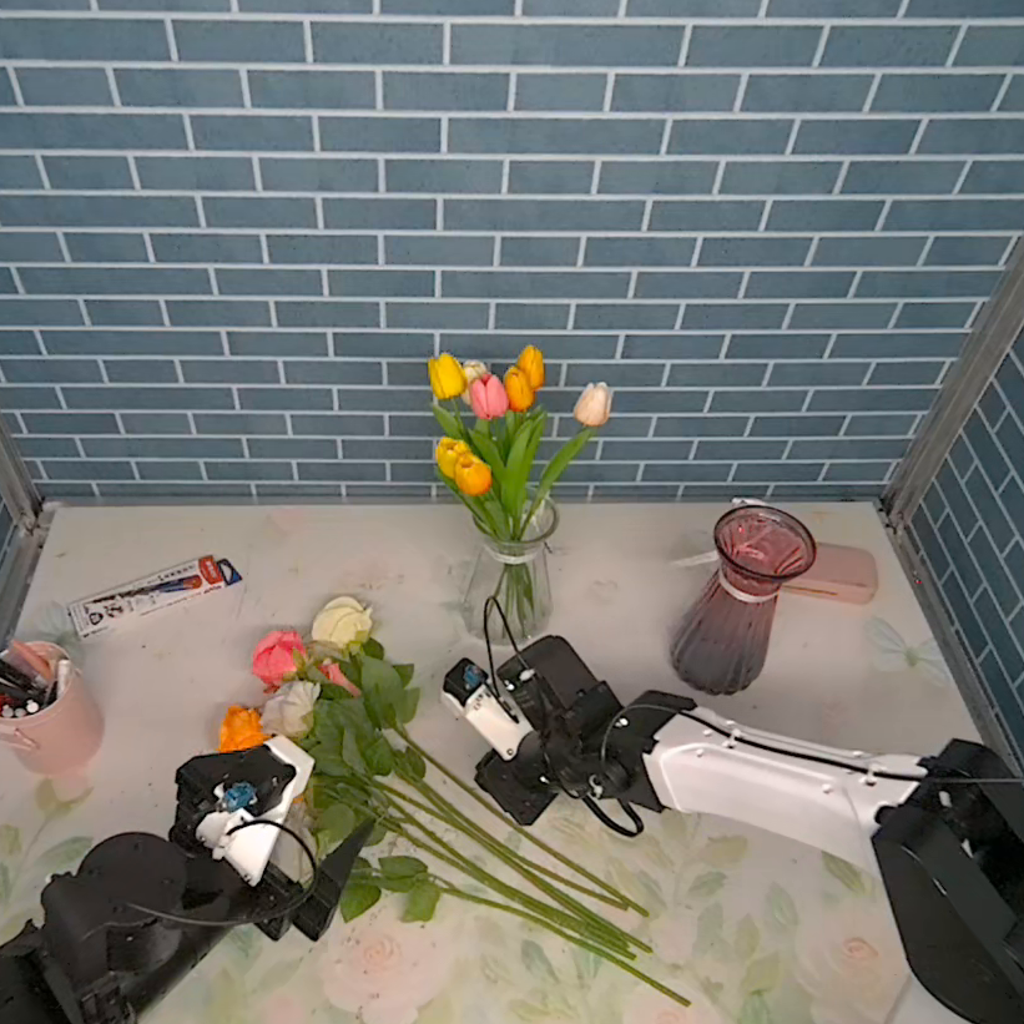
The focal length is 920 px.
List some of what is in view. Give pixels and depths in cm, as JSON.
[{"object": "pale pink tulip", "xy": [593, 409], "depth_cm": 93.5}, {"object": "pink rose", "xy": [273, 657], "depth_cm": 100.1}, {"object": "cream rose", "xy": [339, 618], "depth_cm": 106.0}, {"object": "pink pen holder cup", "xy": [46, 706], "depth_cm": 89.5}]
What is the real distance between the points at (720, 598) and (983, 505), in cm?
41.1
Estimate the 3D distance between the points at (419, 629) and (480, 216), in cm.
47.3
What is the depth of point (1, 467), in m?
1.196
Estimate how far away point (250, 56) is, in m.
0.837
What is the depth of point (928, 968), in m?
0.498
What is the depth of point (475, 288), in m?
1.021
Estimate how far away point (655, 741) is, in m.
0.643
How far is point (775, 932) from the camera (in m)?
0.879
